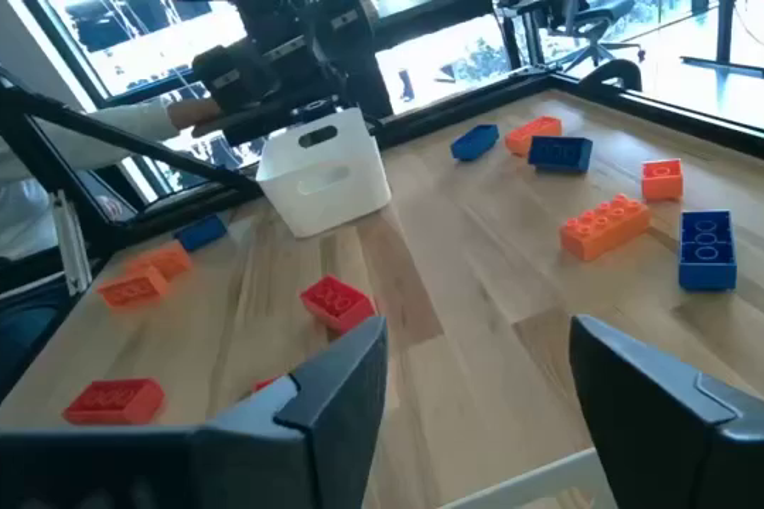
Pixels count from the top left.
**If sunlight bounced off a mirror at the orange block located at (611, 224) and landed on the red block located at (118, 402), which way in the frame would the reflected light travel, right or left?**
left

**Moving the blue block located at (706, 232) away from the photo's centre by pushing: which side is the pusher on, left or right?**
left

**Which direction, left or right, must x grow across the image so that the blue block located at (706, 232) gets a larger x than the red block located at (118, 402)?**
right

